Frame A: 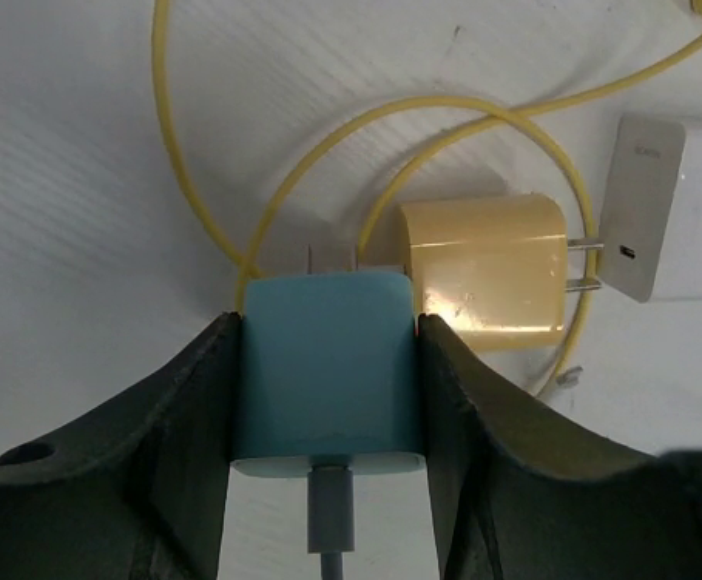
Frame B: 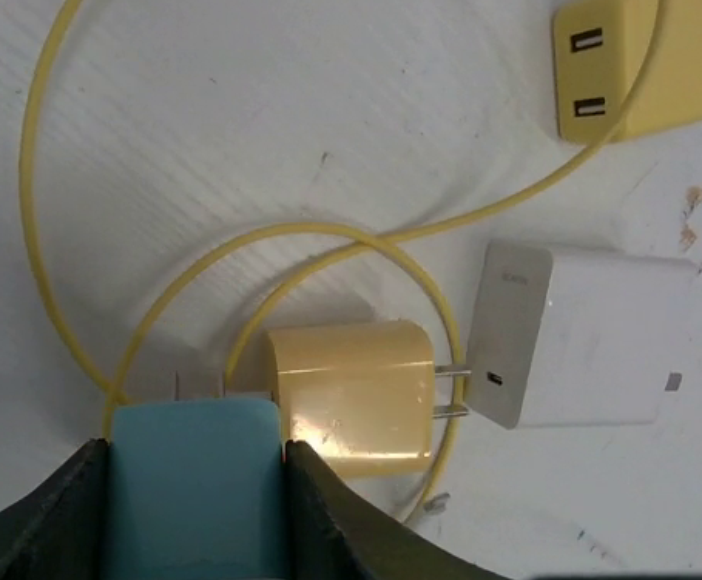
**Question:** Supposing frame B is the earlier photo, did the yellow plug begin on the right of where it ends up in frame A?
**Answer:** No

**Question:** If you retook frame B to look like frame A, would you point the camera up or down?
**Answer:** Down

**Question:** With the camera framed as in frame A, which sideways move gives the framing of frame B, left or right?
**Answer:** Right

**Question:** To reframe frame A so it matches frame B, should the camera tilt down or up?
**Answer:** Up

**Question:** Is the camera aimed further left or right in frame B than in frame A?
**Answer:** Right

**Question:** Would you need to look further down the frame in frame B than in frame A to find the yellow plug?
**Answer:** Yes

